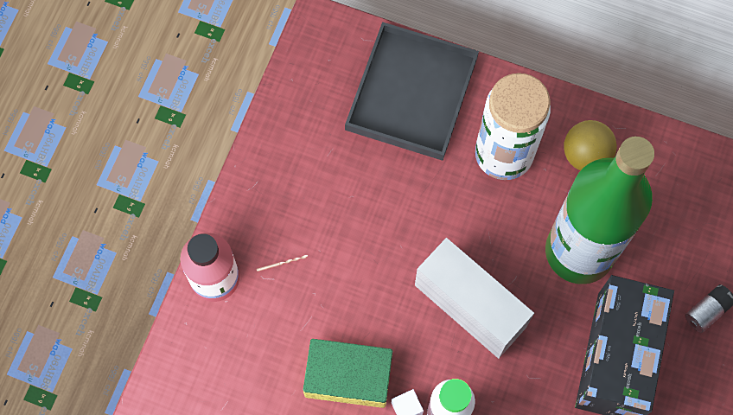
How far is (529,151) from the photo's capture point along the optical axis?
4.383ft

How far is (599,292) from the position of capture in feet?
4.471

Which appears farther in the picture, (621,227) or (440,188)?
(440,188)

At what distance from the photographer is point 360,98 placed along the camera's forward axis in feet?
4.721

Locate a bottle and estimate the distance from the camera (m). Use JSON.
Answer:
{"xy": [210, 266], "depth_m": 1.281}

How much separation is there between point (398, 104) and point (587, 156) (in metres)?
0.220

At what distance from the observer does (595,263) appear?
1.297 m

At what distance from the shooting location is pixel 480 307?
1299mm

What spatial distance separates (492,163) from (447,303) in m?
0.161

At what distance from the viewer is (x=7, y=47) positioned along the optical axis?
2378 mm

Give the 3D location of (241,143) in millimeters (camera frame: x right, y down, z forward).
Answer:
(-139, -71, 1425)

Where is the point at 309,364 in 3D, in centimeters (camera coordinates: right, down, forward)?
(-5.9, 16.0, 130.9)

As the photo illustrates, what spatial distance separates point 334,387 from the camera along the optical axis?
130.2 centimetres

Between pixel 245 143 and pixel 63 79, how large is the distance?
1.038 metres

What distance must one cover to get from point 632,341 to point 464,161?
28.1cm

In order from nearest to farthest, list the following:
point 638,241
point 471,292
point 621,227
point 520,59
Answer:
point 621,227, point 471,292, point 638,241, point 520,59

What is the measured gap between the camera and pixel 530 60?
1661 mm
